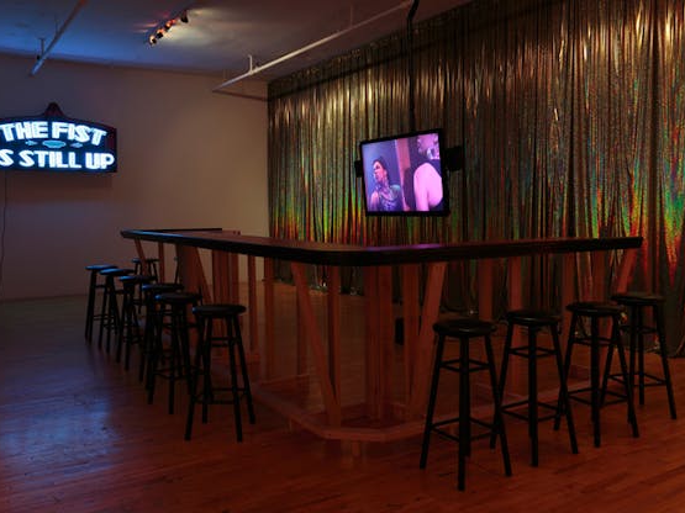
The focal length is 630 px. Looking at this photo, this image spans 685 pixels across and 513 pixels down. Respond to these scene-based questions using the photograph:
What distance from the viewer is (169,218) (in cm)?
962

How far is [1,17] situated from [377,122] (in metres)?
4.24

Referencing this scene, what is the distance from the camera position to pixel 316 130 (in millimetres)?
9138

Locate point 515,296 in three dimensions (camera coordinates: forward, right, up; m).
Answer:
(3.66, 1.00, -0.23)

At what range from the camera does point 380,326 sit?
11.0 feet

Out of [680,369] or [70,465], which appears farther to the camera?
[680,369]

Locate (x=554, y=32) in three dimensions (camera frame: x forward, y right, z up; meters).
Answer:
(5.58, 1.88, 1.98)

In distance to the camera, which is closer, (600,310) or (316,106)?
(600,310)

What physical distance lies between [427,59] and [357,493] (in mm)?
5491

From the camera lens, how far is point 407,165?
5.75m

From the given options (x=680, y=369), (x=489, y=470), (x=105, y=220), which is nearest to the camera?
(x=489, y=470)

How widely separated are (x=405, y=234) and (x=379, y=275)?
4.13 metres

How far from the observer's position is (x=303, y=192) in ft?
31.5

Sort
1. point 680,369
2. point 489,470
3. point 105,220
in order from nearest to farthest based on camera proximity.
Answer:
point 489,470, point 680,369, point 105,220

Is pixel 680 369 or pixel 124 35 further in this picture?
pixel 124 35

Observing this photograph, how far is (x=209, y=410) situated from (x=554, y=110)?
3912 mm

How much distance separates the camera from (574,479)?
2.73 m

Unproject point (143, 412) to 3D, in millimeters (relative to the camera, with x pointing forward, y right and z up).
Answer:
(3697, -1154, -907)

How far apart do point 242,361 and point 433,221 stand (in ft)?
12.9

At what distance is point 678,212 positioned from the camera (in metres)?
4.72

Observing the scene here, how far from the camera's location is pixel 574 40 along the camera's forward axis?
5389mm

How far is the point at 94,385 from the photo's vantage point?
4.28 metres

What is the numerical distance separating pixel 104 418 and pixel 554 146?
13.9 feet
